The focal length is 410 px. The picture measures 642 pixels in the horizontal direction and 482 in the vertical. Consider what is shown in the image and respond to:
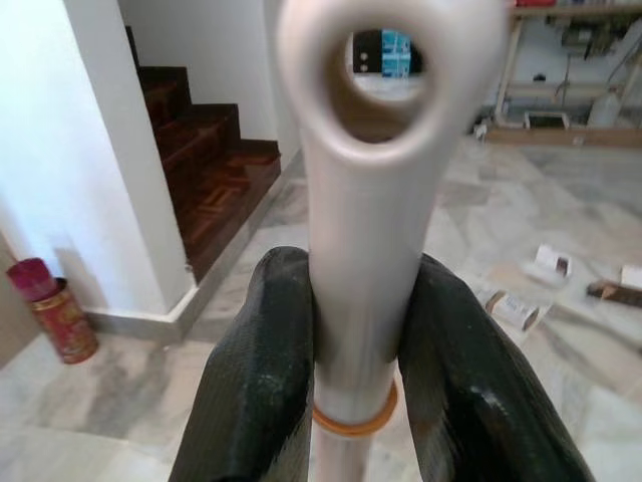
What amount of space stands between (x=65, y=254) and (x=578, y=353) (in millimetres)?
1358

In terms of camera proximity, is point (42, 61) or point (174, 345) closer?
point (42, 61)

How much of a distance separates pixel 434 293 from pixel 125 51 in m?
0.983

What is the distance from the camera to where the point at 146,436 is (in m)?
0.923

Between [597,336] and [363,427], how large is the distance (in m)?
1.258

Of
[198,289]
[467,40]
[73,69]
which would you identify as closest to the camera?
[467,40]

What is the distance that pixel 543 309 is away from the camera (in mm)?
1210

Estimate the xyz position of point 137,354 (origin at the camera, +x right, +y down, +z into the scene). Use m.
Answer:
(-0.517, 0.317, 1.128)

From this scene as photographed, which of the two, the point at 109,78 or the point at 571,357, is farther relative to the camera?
the point at 571,357

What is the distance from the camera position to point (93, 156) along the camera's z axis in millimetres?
888

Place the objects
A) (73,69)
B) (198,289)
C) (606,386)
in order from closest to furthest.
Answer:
(73,69) → (606,386) → (198,289)

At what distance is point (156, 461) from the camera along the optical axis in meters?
0.874

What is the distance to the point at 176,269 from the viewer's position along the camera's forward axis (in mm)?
1125

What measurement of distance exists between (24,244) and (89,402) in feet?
1.471

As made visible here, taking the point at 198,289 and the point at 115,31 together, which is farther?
the point at 198,289

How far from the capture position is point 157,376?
1062 millimetres

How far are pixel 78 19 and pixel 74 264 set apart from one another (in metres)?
0.609

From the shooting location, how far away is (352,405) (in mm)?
97

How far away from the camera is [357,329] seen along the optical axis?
78 millimetres

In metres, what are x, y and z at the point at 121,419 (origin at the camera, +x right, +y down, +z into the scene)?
(-0.478, 0.421, 0.960)

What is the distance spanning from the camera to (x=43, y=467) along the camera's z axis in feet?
2.876

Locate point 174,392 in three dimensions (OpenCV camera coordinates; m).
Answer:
(-0.376, 0.378, 1.017)

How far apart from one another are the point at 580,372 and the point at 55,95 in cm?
134.7
